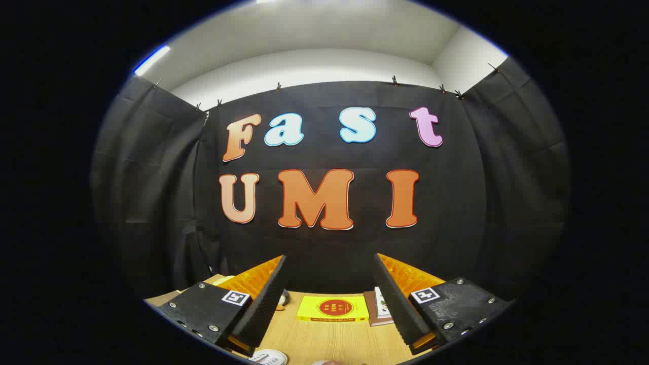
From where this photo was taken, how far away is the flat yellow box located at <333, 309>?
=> 44.9 centimetres
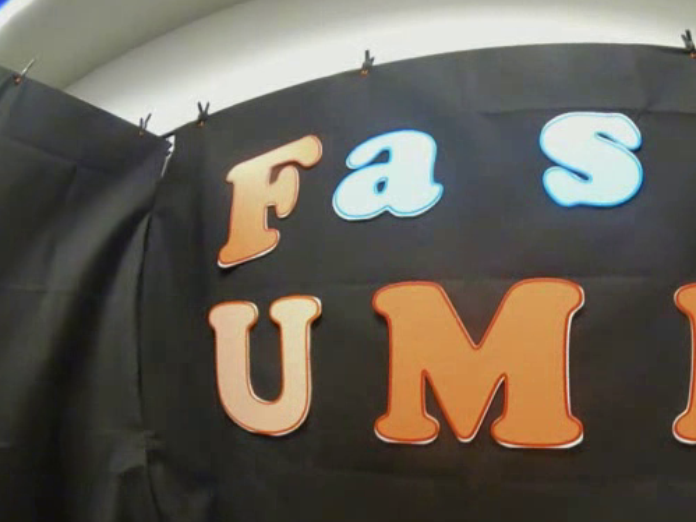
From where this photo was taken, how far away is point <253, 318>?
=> 110.3 centimetres
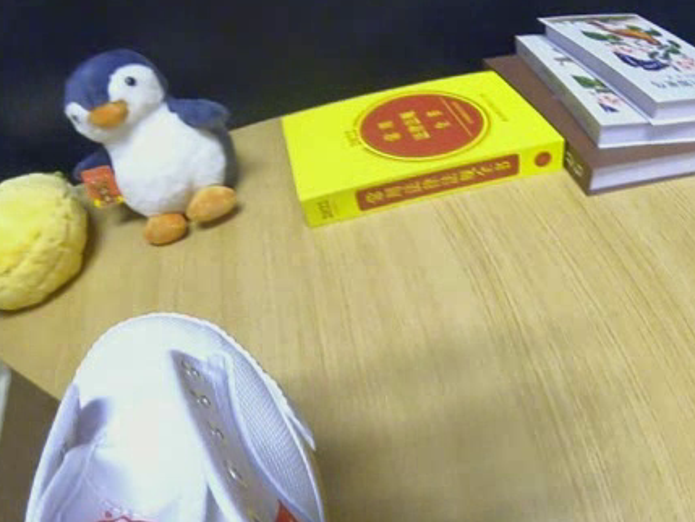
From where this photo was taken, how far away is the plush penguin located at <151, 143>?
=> 49.9 centimetres
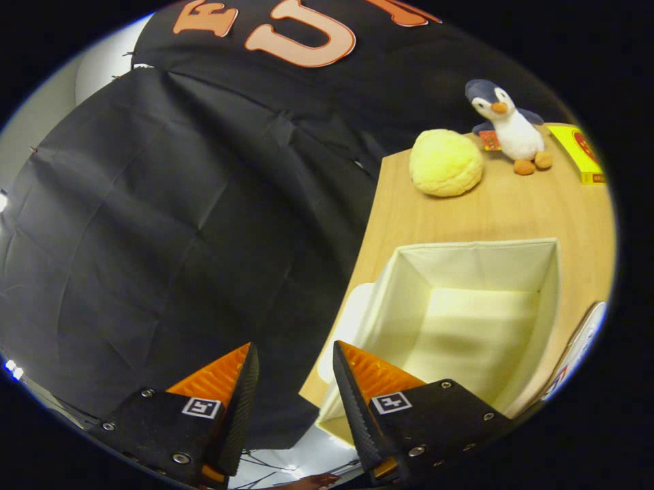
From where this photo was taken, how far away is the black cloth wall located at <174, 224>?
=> 65.6 centimetres
